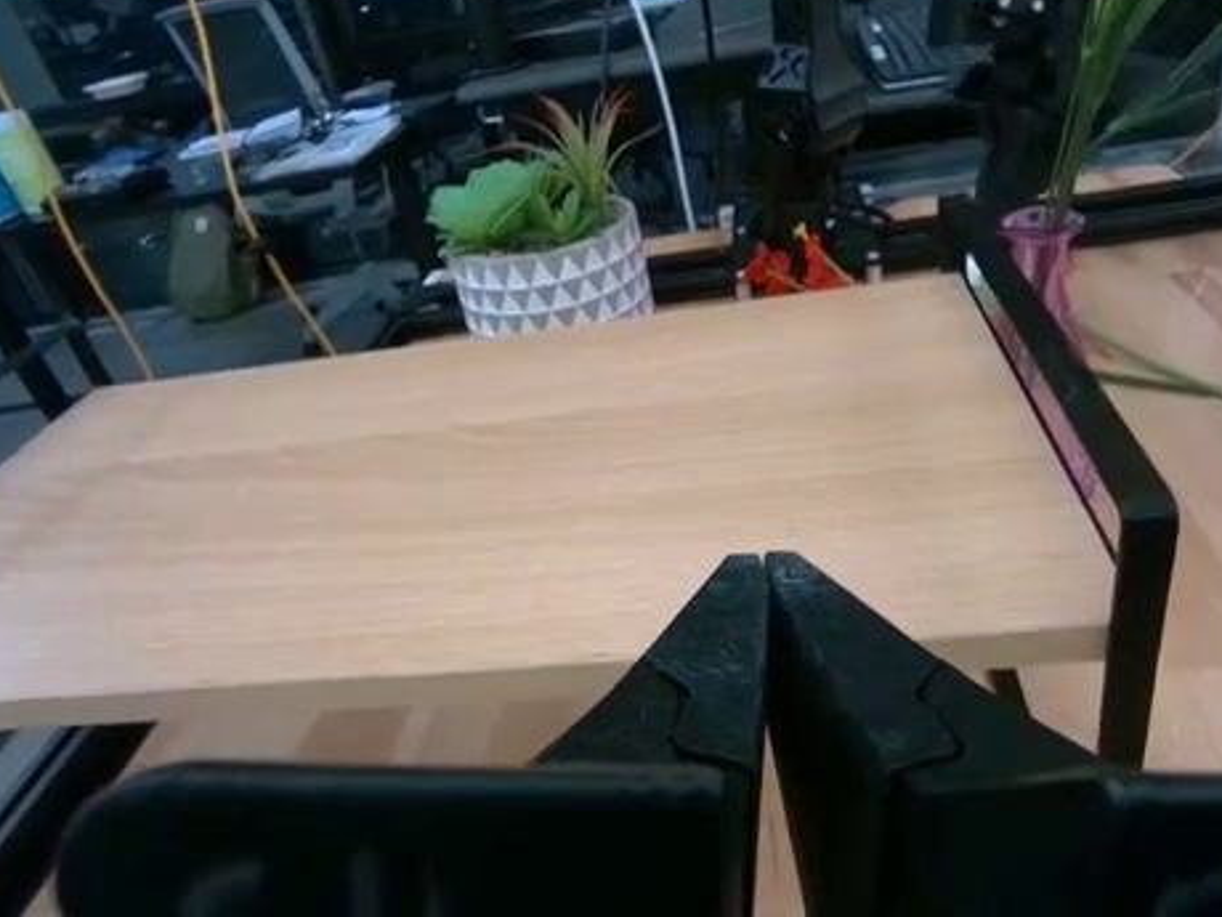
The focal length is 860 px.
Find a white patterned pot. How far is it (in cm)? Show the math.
Position in the image: (564, 288)
Edges: (458, 286), (641, 254)
Span in pixels = sqrt((641 - 458)^2 + (286 - 254)^2) = 186 px
Actual span: about 12.3 cm
Distance from the camera = focal length * actual span / span in pixels = 860 * 12.3 / 186 = 56.9 cm
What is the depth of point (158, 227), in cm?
329.2
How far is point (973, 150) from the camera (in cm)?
96.0
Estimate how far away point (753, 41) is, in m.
1.01
